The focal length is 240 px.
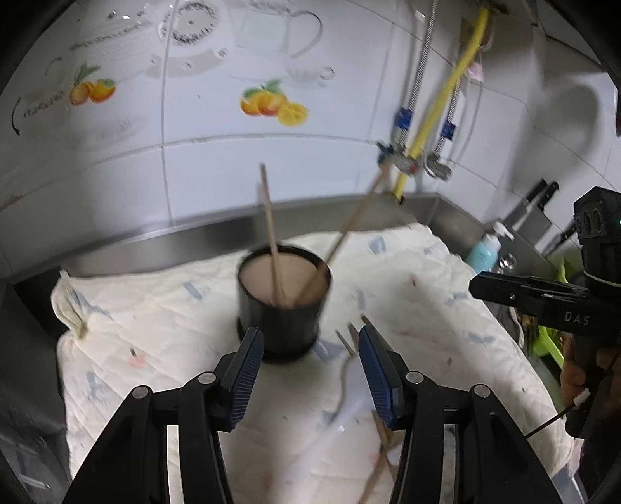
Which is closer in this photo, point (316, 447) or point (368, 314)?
point (316, 447)

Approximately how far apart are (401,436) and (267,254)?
11.25 inches

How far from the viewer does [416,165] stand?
37.3 centimetres

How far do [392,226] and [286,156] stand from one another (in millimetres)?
325

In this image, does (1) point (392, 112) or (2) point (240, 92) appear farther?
(1) point (392, 112)

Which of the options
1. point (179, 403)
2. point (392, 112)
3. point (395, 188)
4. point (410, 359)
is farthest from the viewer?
point (395, 188)

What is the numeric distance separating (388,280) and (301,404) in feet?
0.931

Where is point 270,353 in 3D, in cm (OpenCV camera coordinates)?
(-4.9, 10.3, 27.7)

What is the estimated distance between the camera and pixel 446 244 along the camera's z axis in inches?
23.72

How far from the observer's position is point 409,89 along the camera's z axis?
332 mm

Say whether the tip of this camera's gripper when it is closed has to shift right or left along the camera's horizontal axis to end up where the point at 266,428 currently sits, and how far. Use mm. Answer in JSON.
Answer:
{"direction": "left", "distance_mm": 49}

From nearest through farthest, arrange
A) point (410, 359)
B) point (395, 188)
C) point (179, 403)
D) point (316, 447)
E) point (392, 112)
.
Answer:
point (179, 403), point (316, 447), point (410, 359), point (392, 112), point (395, 188)

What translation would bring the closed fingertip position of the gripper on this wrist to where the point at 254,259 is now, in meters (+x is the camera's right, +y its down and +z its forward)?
(-0.066, -0.047, 0.147)

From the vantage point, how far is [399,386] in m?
0.073

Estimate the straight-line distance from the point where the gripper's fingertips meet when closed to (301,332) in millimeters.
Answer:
133

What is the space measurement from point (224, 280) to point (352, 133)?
0.323 meters

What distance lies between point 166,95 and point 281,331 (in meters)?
0.305

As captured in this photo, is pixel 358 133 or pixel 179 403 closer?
pixel 179 403

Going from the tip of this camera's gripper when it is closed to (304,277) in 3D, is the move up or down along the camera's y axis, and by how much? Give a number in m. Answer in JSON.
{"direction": "up", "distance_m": 0.025}

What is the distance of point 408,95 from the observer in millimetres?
341

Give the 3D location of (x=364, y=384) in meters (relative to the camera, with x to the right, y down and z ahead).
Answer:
(0.069, 0.150, 0.279)

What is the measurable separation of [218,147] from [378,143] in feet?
0.939

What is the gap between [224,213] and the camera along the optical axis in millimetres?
322

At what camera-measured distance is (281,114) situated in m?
0.276

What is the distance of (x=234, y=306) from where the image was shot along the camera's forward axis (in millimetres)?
338

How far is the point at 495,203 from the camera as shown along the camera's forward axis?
0.499 metres

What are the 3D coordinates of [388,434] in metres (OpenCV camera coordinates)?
(0.094, 0.199, 0.226)
